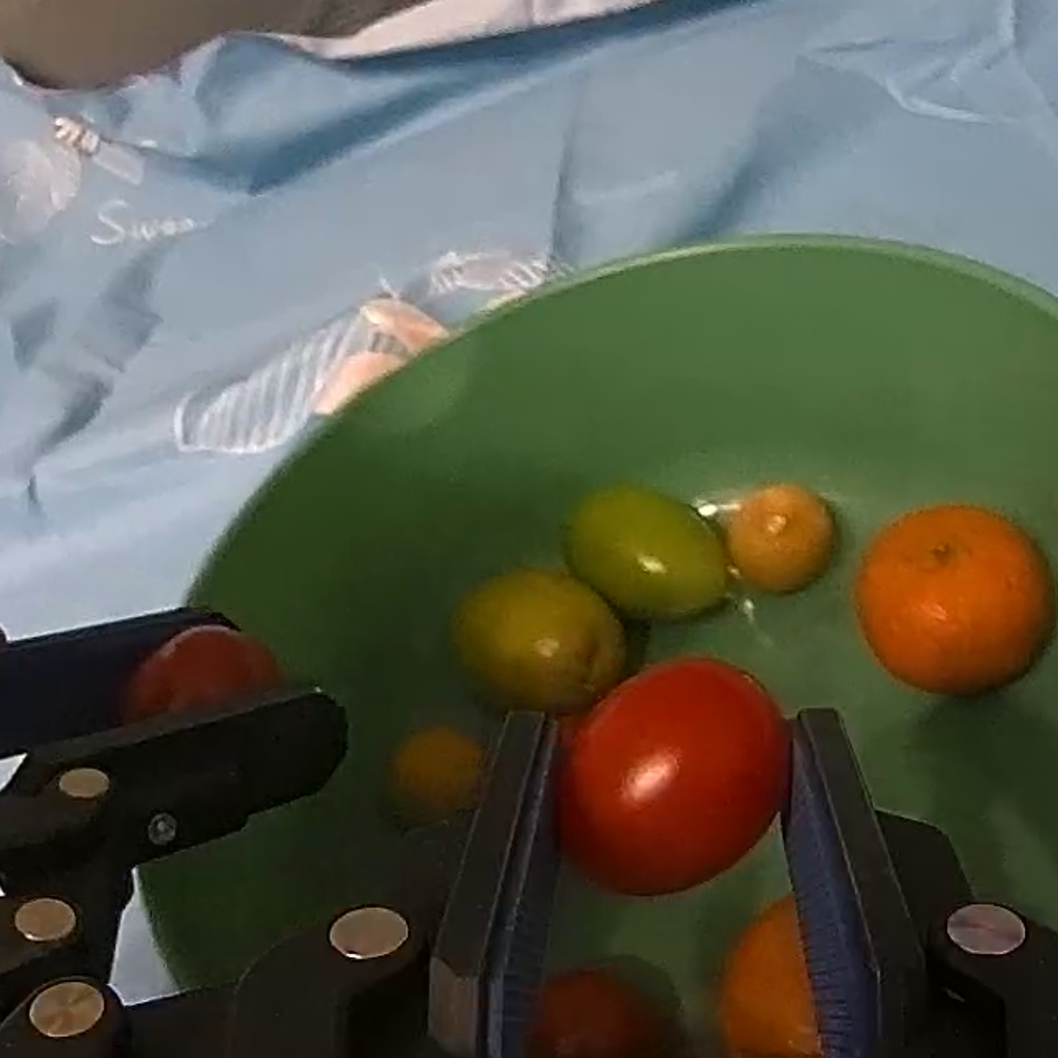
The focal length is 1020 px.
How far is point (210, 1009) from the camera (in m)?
0.070
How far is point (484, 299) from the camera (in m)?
0.375
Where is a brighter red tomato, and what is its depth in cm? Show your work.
Location: (672, 773)
Opposite edges: (607, 697), (737, 862)
Size in the image = sqrt((737 - 607)^2 + (862 - 697)^2) = 210 px
Actual size ≈ 2.4 cm
Depth = focal length * actual size / size in the image = 1020 * 2.4 / 210 = 11.7 cm
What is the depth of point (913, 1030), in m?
0.070
